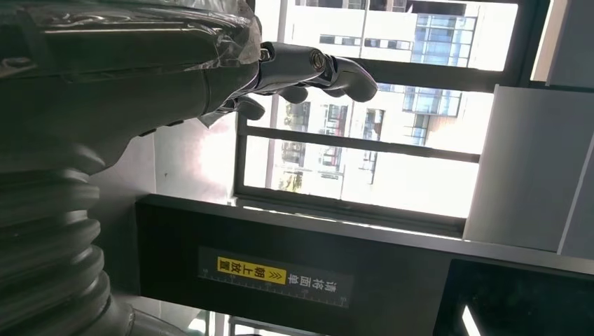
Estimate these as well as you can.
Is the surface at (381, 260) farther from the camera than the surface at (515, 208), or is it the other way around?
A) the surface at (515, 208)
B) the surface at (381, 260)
A
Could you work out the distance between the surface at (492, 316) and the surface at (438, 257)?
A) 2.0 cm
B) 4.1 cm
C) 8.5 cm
C
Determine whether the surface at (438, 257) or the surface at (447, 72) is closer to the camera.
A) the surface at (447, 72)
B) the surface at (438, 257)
B
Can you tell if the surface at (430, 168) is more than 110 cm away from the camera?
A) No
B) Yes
B
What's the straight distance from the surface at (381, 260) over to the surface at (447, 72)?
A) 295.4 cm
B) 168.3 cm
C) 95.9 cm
B
